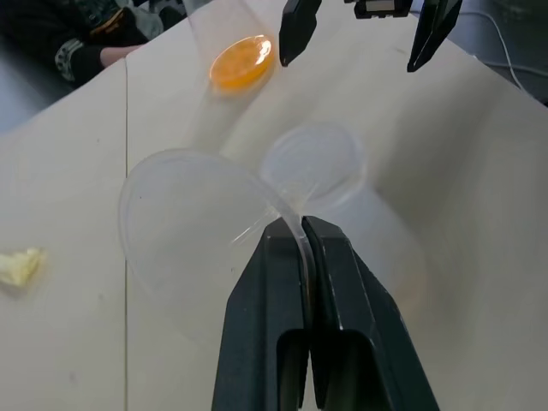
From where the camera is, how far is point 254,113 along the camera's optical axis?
0.435 metres

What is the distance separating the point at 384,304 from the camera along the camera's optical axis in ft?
0.206

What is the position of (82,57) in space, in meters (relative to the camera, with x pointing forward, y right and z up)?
(0.947, -0.539, 0.421)

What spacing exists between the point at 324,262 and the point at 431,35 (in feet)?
0.692

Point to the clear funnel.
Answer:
(184, 225)

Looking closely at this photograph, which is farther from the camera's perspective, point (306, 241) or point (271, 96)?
point (271, 96)

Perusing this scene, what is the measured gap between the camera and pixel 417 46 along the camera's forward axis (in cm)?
22.4

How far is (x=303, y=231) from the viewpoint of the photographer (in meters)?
0.082

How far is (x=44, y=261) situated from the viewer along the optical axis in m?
0.444

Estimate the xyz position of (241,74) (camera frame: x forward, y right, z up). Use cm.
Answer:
(45.9, -4.4, 17.9)

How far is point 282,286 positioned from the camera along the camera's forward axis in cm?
6.4

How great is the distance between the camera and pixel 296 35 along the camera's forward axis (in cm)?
25.6

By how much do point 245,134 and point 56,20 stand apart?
0.915 m

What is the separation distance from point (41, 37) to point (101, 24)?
6.54 inches

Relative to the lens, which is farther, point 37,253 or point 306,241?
point 37,253

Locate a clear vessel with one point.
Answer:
(225, 52)

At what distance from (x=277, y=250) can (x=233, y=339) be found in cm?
2.1

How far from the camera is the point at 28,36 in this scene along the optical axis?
3.081ft

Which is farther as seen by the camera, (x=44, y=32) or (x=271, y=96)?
(x=44, y=32)
